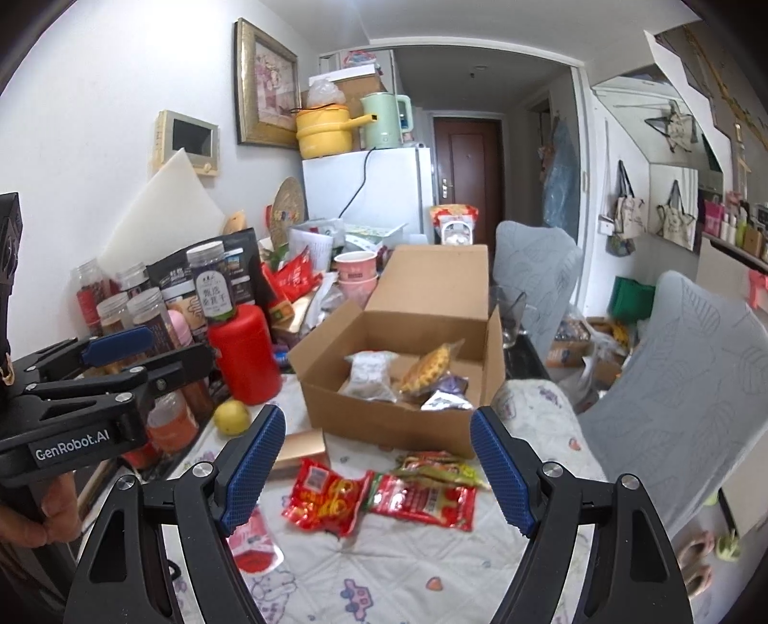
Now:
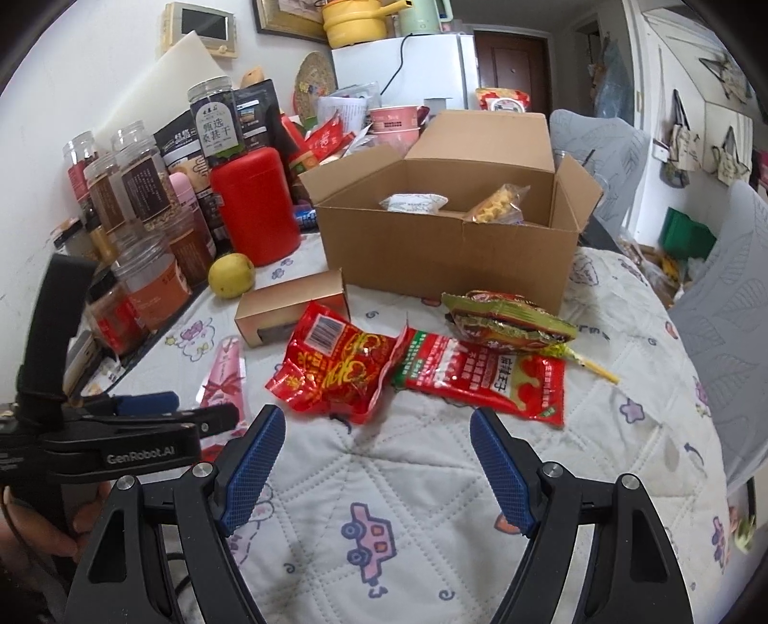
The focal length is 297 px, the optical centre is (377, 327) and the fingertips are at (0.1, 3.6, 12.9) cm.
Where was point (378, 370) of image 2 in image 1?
[353, 505]
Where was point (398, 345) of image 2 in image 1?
[365, 487]
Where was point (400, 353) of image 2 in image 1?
[366, 491]
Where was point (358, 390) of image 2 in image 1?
[343, 519]
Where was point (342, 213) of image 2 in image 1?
[320, 392]
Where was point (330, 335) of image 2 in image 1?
[319, 479]
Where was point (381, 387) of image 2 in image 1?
[356, 516]
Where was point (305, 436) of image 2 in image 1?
[311, 544]
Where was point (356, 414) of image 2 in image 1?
[342, 531]
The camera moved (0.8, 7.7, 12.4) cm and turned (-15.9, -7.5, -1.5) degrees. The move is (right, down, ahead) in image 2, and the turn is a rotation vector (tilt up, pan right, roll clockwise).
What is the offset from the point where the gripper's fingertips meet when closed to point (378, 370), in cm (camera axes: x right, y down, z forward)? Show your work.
Match in image 1: (353, 505)
Lens distortion: too large to triangulate
Depth by eye ~ 18.9 cm
Right of the camera = (x - centre x) * depth / focal length = (378 - 377) * 18.9 / 297 = 0.1 cm
Down from the camera = (y - centre y) * depth / focal length = (370 - 327) * 18.9 / 297 = 2.7 cm
From the fingertips = (right, down, depth) - fingertips = (0.1, 2.7, 18.9) - (0.1, 3.6, 12.9) = (0.0, -0.9, 6.0) cm
Between the fingers? no
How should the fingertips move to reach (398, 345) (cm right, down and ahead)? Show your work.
Match in image 1: (365, 487)
Lens distortion: too large to triangulate
Depth by eye ~ 19.7 cm
Right of the camera = (x - centre x) * depth / focal length = (398 - 377) * 19.7 / 297 = 1.4 cm
Down from the camera = (y - centre y) * depth / focal length = (345 - 327) * 19.7 / 297 = 1.2 cm
From the fingertips = (right, down, depth) - fingertips = (1.4, 1.2, 19.7) - (0.1, 3.6, 12.9) = (1.3, -2.4, 6.8) cm
Between the fingers? no
